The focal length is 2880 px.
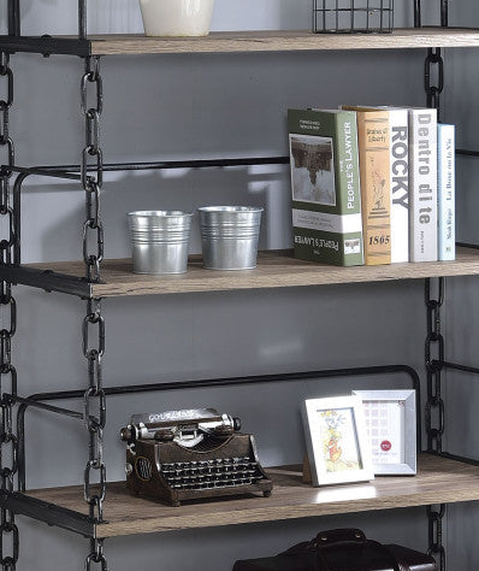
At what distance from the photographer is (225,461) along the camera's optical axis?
231 inches

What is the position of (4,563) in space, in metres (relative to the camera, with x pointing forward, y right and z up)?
(6.00, -0.49, -0.58)

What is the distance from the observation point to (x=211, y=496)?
5.77m

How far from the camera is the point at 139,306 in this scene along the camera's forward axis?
6.23 metres

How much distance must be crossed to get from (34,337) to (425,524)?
1.16m

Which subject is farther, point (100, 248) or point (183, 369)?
point (183, 369)

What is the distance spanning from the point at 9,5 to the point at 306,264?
0.80 metres

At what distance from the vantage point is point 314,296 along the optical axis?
648 cm

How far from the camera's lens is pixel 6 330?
597 cm

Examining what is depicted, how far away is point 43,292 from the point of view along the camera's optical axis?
610 centimetres

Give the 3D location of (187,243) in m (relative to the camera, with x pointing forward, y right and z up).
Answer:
(5.64, -0.10, 0.08)

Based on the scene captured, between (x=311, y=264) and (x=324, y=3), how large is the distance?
0.60m

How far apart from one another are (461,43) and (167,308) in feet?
3.13

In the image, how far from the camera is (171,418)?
5842 millimetres

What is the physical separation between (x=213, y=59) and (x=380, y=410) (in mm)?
841

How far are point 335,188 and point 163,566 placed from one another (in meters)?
1.02

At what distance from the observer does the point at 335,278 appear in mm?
5666

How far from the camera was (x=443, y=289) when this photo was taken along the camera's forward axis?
665 cm

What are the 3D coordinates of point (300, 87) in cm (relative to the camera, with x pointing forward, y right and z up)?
(641, 13, 44)
